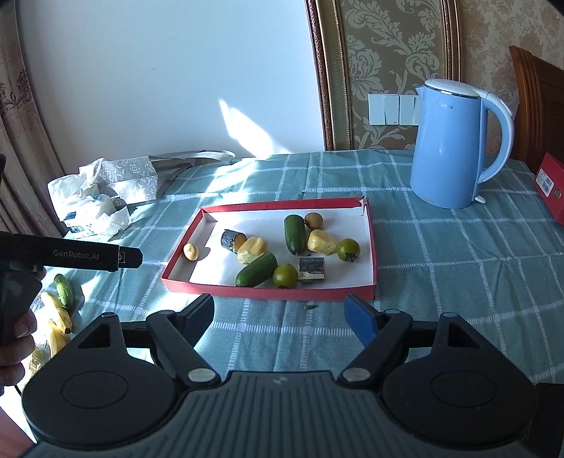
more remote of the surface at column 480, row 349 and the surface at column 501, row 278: The surface at column 501, row 278.
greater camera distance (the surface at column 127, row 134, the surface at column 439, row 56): The surface at column 127, row 134.
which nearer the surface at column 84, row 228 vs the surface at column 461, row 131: The surface at column 461, row 131.
